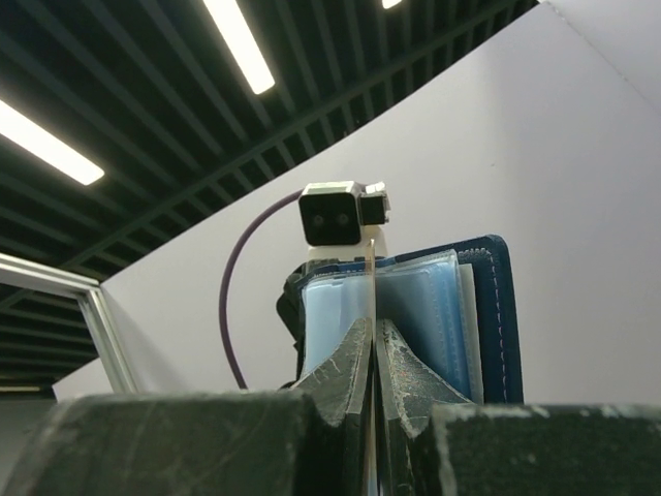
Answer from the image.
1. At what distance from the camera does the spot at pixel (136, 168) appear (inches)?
99.3in
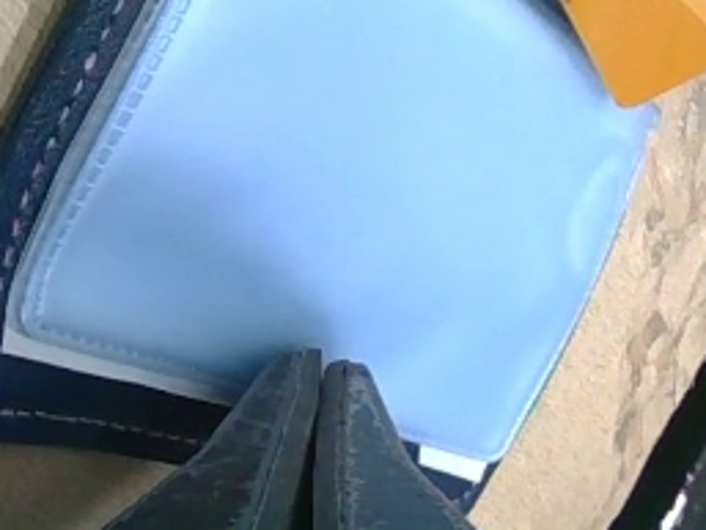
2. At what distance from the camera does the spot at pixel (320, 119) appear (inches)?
5.4in
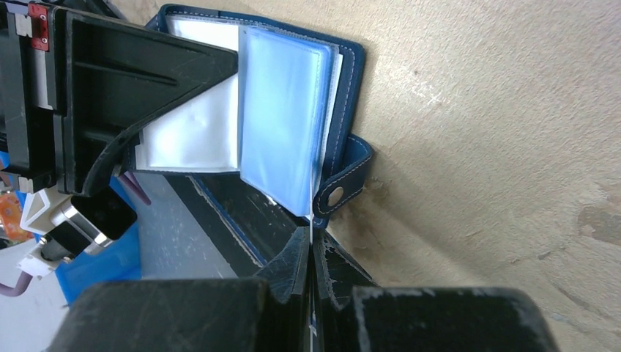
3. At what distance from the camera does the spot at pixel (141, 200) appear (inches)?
16.9in
